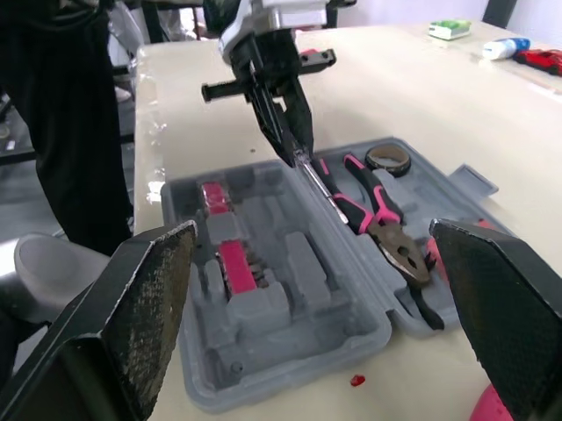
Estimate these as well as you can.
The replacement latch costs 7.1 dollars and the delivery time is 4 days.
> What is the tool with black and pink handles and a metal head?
It is a pair of pliers.
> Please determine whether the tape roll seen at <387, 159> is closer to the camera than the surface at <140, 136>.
Yes.
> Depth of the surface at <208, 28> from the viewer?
27.6 cm.
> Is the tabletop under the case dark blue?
No, it's cream-coloured.
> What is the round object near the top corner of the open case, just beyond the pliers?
A roll of tape
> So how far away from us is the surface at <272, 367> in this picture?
19.2 cm.
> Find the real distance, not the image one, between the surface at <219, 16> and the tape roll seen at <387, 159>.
19.5 cm.
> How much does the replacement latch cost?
The replacement latch costs 7.1 dollars.
